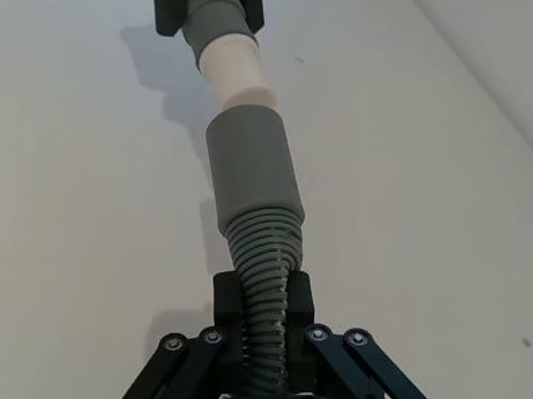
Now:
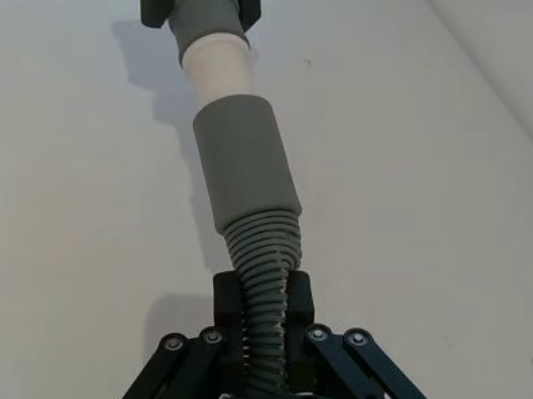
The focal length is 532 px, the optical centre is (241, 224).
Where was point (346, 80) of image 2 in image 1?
[344, 80]
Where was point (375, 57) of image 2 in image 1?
[372, 58]
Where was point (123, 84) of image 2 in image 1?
[129, 86]
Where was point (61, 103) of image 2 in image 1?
[70, 105]
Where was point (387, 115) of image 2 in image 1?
[386, 114]
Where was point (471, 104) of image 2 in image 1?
[467, 103]
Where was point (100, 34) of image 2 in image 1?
[105, 38]
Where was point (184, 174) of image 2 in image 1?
[191, 172]
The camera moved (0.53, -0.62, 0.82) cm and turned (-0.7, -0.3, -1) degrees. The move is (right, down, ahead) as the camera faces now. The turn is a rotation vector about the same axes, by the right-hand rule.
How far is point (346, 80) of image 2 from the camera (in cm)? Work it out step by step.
In image 1: (344, 80)
Lens distortion: small
Without the rotation = (344, 80) rotated by (0.7, 0.3, 1) degrees = (350, 75)
Shift in y = 75 − 80 = -5 px, too small to triangulate
Estimated depth ≈ 46.6 cm
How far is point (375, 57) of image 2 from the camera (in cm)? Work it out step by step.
In image 1: (372, 58)
Lens distortion: small
Without the rotation = (372, 58) rotated by (0.7, 0.3, 1) degrees = (378, 53)
Shift in y = 53 − 57 = -4 px, too small to triangulate
Estimated depth ≈ 51.2 cm
